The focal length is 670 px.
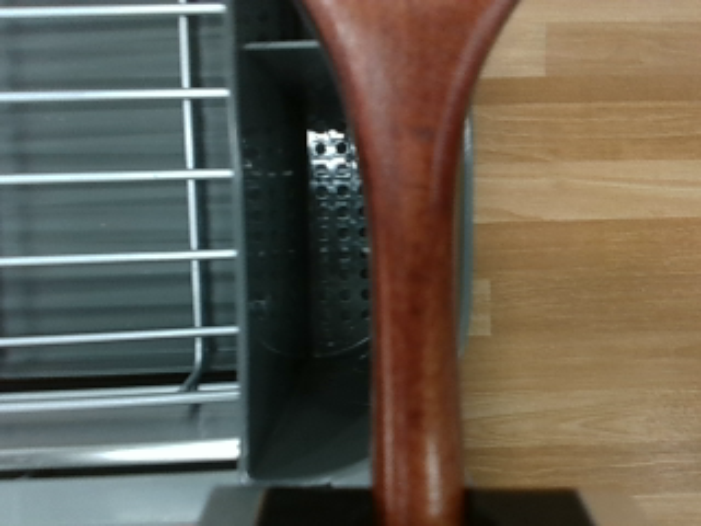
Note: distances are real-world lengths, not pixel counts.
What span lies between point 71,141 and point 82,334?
3.01 inches

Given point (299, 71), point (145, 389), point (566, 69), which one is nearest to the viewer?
point (299, 71)

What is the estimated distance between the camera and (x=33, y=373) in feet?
0.886

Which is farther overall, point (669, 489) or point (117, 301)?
point (669, 489)

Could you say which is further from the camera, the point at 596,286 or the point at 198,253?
the point at 596,286

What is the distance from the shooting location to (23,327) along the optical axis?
0.272 meters

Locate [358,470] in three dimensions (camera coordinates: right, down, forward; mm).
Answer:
(-1, 49, 158)

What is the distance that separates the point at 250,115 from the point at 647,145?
0.716 feet

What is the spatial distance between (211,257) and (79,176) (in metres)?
0.057

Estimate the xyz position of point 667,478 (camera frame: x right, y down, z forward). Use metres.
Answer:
(0.148, 0.106, 0.328)

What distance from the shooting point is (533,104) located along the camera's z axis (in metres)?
0.308

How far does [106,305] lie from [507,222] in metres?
0.179

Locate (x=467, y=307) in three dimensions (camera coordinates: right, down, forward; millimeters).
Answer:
(25, 11, 156)

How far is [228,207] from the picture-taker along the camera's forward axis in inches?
10.58

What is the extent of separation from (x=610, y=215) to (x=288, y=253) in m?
0.173

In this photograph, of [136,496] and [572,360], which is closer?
[136,496]

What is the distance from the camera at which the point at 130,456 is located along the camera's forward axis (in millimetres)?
191

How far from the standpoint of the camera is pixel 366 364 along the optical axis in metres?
0.245

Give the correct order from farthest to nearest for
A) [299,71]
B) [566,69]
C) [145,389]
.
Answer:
[566,69]
[145,389]
[299,71]

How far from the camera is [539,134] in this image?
309 millimetres

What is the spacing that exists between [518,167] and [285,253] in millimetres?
145

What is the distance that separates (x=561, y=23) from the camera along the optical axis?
306mm

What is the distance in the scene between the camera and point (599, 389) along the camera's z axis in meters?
0.321
